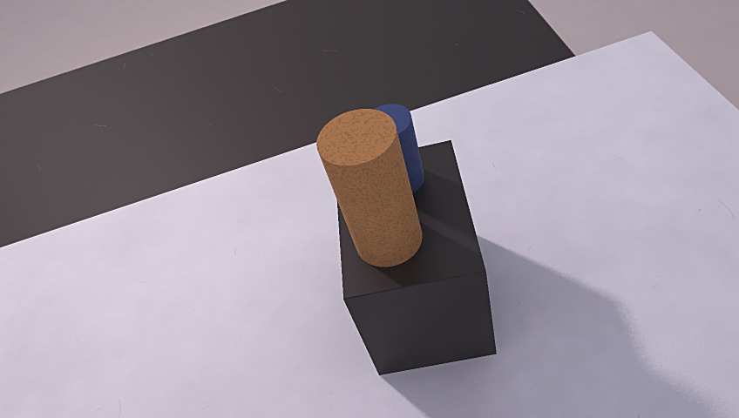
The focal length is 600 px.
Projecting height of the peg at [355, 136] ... 3 inches
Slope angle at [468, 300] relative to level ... 90°
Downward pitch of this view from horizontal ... 48°
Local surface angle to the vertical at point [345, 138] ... 90°
